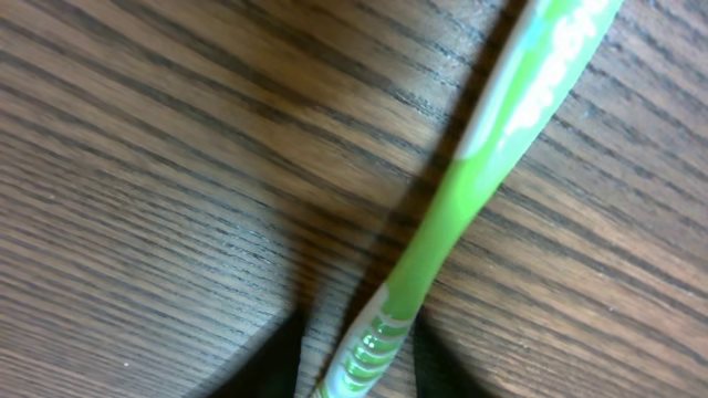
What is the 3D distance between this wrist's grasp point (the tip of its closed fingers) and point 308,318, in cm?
1.2

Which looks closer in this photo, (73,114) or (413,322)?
(73,114)

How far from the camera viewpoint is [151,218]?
0.083m

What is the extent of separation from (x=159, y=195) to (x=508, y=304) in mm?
89

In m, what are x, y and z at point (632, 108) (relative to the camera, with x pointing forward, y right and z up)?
(0.069, 0.054, 0.018)

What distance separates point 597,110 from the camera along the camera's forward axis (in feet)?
0.229

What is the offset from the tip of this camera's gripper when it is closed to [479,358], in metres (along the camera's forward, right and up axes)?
(0.005, 0.036, -0.011)

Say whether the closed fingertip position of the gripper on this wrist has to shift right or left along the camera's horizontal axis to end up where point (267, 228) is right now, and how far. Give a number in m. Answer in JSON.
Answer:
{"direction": "left", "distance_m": 0.019}

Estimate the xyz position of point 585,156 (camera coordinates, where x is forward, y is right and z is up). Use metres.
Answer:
(0.074, 0.048, 0.009)

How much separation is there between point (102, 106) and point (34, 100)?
1.4cm

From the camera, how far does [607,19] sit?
0.198 feet

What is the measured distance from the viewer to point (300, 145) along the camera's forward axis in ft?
0.245

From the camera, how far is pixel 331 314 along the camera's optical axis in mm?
95

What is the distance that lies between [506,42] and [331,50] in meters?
0.032

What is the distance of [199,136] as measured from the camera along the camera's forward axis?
74 millimetres

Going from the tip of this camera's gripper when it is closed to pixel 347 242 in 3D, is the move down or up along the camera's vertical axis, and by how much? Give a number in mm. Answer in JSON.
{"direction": "up", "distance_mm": 24}

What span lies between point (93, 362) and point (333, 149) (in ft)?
0.324

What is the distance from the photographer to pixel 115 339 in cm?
10.1

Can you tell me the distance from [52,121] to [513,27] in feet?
0.305

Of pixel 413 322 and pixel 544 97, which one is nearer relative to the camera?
pixel 544 97

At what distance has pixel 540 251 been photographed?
8.4 cm

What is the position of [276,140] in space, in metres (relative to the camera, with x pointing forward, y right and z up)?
(0.074, -0.016, 0.012)

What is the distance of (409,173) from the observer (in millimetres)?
77

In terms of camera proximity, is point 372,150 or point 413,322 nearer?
point 372,150

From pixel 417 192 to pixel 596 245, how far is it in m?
0.045
